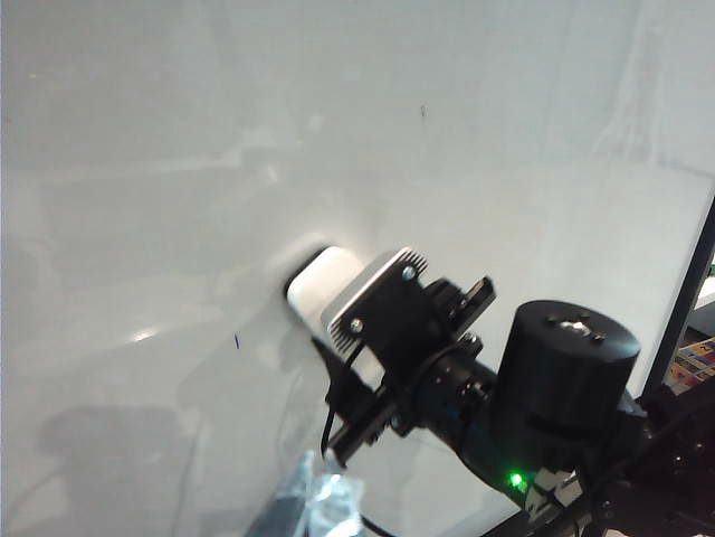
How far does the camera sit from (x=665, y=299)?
0.730m

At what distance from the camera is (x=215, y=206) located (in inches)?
13.11

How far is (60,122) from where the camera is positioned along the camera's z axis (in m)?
0.274

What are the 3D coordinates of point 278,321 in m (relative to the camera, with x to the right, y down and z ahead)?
(-0.068, 0.040, 0.392)

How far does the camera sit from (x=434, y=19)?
0.366 m

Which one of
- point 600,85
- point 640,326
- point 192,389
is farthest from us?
point 640,326

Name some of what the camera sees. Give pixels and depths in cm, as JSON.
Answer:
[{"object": "eraser", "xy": [323, 289], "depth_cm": 38.2}]

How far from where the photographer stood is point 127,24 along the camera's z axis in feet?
0.894

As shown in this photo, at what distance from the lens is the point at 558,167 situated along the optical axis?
0.499 meters

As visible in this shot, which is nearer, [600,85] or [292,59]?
[292,59]

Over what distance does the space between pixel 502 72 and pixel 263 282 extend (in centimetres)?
25.7

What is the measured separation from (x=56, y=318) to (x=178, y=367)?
0.086 m

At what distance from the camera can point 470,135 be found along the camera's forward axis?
0.424 metres

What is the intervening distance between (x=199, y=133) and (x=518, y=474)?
0.267 m

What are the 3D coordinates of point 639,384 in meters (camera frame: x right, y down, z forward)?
(0.436, 0.183, 0.816)

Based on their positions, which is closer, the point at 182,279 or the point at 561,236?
the point at 182,279

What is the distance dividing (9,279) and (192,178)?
0.116 metres

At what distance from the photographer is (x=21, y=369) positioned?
30.8 cm
